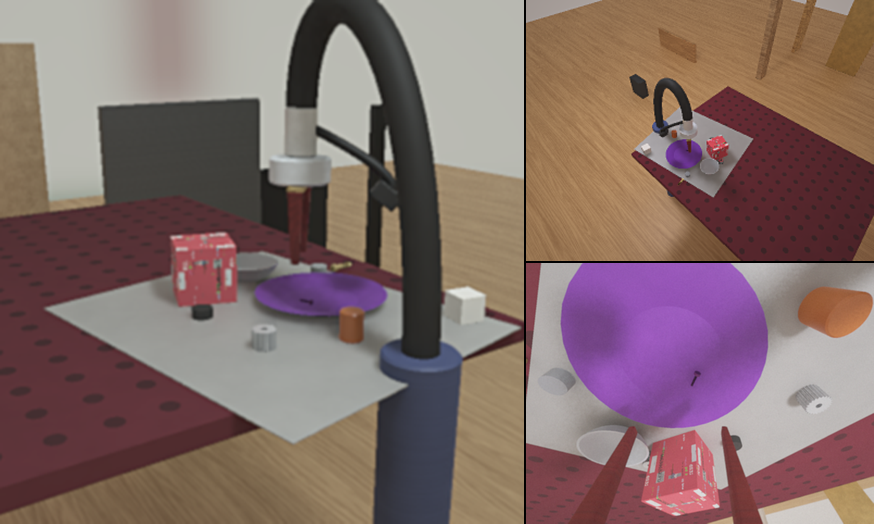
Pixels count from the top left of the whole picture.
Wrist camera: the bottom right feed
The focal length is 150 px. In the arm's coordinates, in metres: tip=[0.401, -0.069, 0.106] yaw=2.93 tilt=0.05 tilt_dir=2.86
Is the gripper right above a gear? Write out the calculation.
Gear: at (813, 399)
Spot straight below the gripper: (681, 387)
Offset right in the image ≈ 0.155 m
Offset up in the image ≈ -0.011 m
Image right, in the arm's axes = (cos(yaw), sin(yaw)) = (cos(2.93), sin(2.93)) = (-0.978, 0.210)
Image up, in the arm's axes = (-sin(yaw), cos(yaw)) = (-0.210, -0.978)
Move = offset right * image right + offset up * image up = 0.155 * (-0.978, 0.210) + (-0.011) * (-0.210, -0.978) = (-0.149, 0.043) m
New position = tip + move = (0.401, -0.069) + (-0.149, 0.043) = (0.252, -0.026) m
Distance to move = sqrt((-0.149)^2 + 0.043^2) = 0.155 m
Lined up (within 0.02 m)? 0.155 >= 0.02, so no
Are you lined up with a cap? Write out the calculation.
Cap: at (557, 382)
Spot straight below the gripper: (681, 387)
Offset right in the image ≈ -0.120 m
Offset up in the image ≈ 0.019 m
Image right, in the arm's axes = (cos(yaw), sin(yaw)) = (cos(2.93), sin(2.93)) = (-0.978, 0.210)
Image up, in the arm's axes = (-sin(yaw), cos(yaw)) = (-0.210, -0.978)
Move = offset right * image right + offset up * image up = -0.120 * (-0.978, 0.210) + 0.019 * (-0.210, -0.978) = (0.113, -0.044) m
New position = tip + move = (0.401, -0.069) + (0.113, -0.044) = (0.514, -0.113) m
Distance to move = sqrt(0.113^2 + (-0.044)^2) = 0.121 m
Lined up (within 0.02 m)? 0.121 >= 0.02, so no
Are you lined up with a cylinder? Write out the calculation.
Cylinder: at (835, 310)
Spot straight below the gripper: (681, 387)
Offset right in the image ≈ 0.111 m
Offset up in the image ≈ 0.086 m
Image right, in the arm's axes = (cos(yaw), sin(yaw)) = (cos(2.93), sin(2.93)) = (-0.978, 0.210)
Image up, in the arm's axes = (-sin(yaw), cos(yaw)) = (-0.210, -0.978)
Move = offset right * image right + offset up * image up = 0.111 * (-0.978, 0.210) + 0.086 * (-0.210, -0.978) = (-0.127, -0.061) m
New position = tip + move = (0.401, -0.069) + (-0.127, -0.061) = (0.274, -0.130) m
Distance to move = sqrt((-0.127)^2 + (-0.061)^2) = 0.141 m
Lined up (within 0.02 m)? 0.141 >= 0.02, so no
